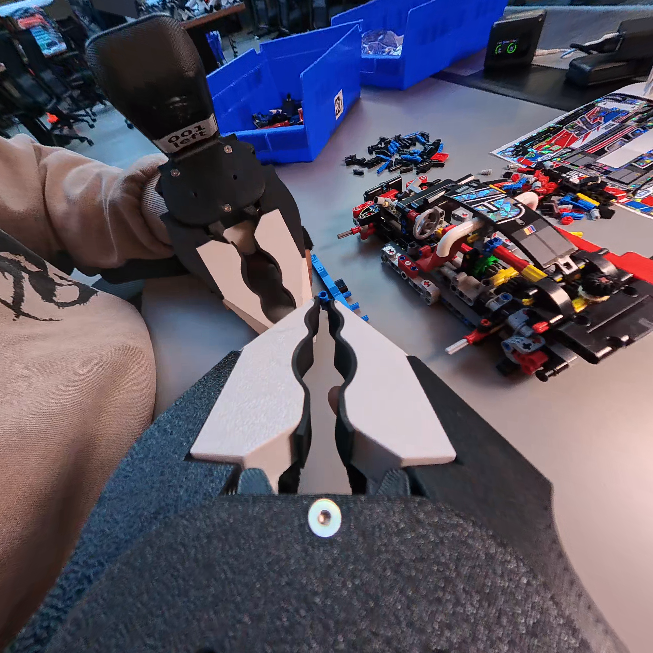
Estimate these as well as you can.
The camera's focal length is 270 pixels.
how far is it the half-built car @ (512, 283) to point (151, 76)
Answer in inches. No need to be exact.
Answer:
Close to 9 in.
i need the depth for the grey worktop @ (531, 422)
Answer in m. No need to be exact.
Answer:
It's about 0.16 m away.
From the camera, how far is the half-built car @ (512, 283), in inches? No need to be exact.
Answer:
The depth is 7 in.
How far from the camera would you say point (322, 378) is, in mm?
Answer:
Roughly 203 mm.
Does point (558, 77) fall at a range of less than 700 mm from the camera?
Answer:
yes
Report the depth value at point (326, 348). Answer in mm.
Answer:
Estimated at 219 mm.
